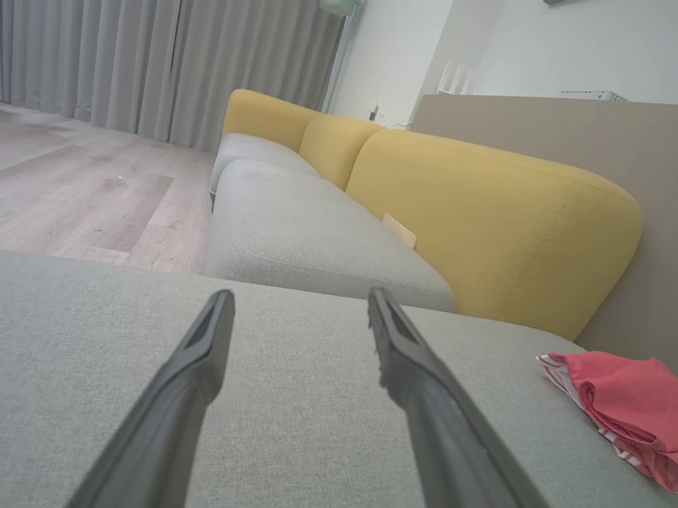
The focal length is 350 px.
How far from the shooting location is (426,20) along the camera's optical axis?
2032 mm

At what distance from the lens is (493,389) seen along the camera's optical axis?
1.332ft

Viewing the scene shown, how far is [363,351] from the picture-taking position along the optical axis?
389mm

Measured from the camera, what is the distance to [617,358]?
47.8 cm

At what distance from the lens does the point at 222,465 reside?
213mm

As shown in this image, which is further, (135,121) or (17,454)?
(135,121)

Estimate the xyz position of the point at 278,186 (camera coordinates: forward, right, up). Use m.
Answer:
(1.164, -0.205, 0.228)

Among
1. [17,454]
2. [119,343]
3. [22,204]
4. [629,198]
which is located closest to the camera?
[17,454]

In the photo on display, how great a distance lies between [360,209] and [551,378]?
896mm

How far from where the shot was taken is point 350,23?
3.30m

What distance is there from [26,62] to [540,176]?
4.07 m

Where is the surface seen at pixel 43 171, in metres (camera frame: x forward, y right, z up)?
(1.591, -1.507, 0.432)

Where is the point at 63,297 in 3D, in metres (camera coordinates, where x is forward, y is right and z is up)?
(0.311, -0.276, -0.043)

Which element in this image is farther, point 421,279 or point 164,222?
point 164,222

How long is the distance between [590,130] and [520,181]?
37.5 centimetres

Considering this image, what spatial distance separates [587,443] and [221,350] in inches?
17.73

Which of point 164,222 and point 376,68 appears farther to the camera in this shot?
point 376,68

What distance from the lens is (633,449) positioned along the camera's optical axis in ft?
1.22

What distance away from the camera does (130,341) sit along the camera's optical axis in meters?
0.28

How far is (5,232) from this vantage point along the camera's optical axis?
0.99 metres

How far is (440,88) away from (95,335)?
203.0cm

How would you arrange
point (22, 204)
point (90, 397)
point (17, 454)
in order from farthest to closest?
point (22, 204), point (90, 397), point (17, 454)

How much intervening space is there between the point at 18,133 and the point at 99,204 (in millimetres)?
1364
